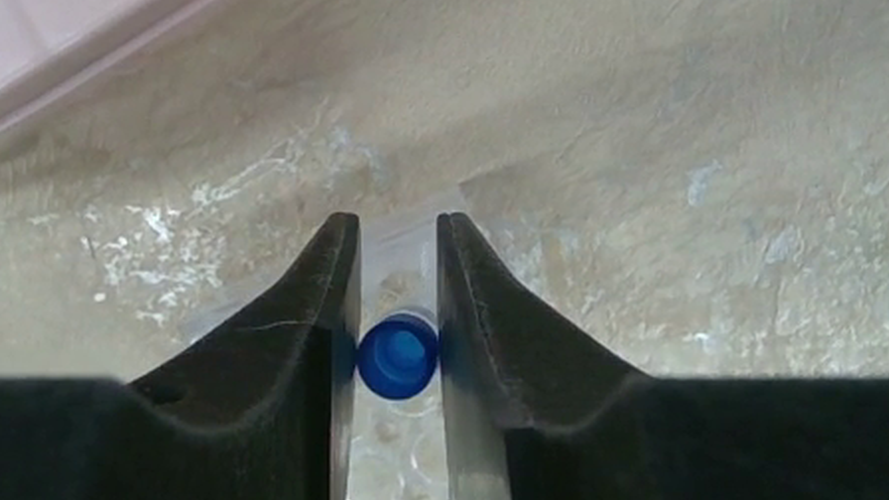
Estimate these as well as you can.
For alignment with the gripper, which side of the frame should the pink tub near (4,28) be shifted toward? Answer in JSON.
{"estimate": "right"}
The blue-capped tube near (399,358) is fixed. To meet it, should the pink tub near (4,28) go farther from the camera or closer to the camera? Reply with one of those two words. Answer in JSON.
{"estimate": "farther"}
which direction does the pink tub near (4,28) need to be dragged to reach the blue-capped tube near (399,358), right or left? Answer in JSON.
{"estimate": "right"}
